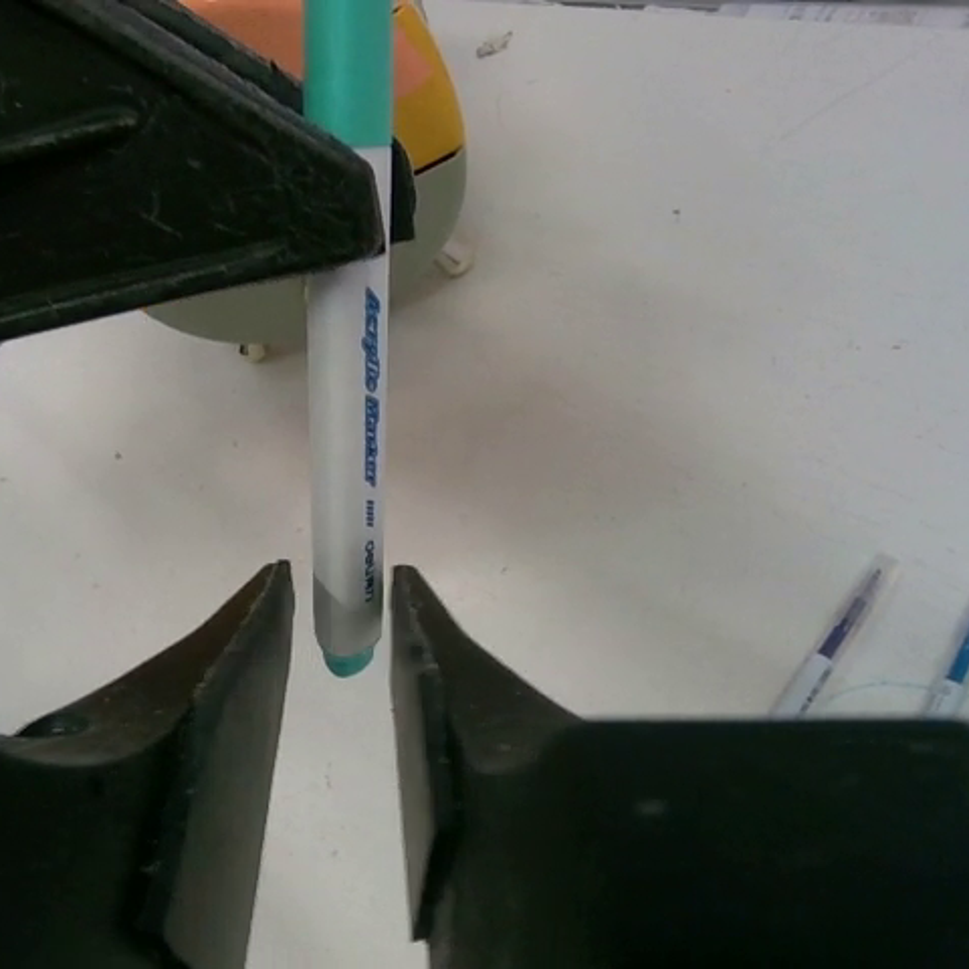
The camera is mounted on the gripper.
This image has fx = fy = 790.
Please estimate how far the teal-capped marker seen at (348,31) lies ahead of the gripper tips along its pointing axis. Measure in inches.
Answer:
1.3 in.
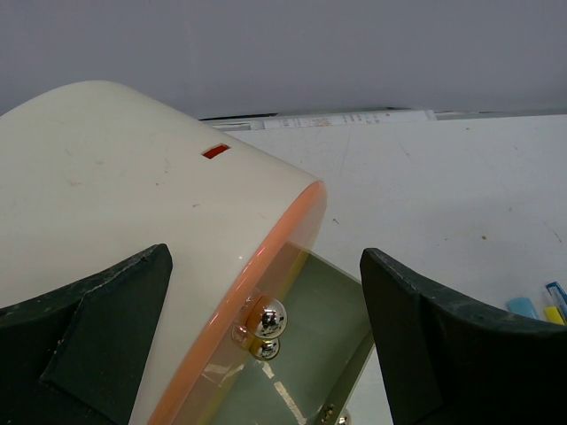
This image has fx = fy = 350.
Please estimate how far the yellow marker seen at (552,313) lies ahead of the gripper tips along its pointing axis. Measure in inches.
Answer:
3.7 in.
